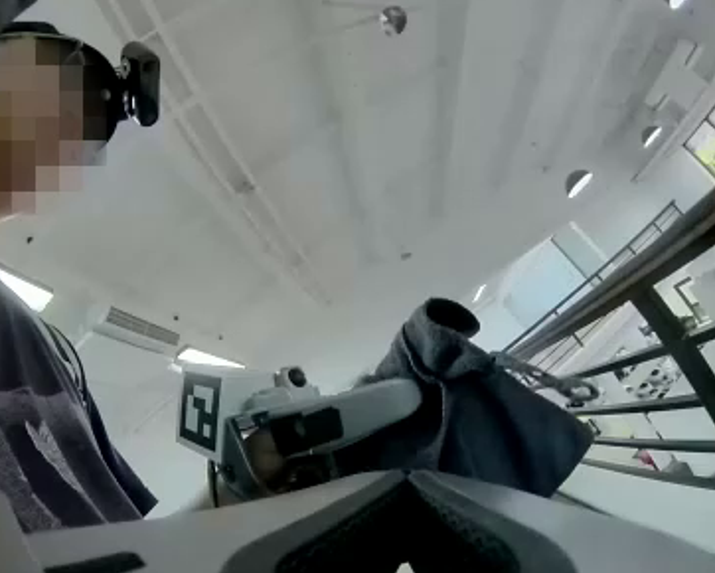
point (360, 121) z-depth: 119 inches.
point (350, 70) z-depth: 100 inches.
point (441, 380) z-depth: 7 inches.
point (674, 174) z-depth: 180 inches.
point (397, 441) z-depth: 7 inches.
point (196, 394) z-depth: 8 inches.
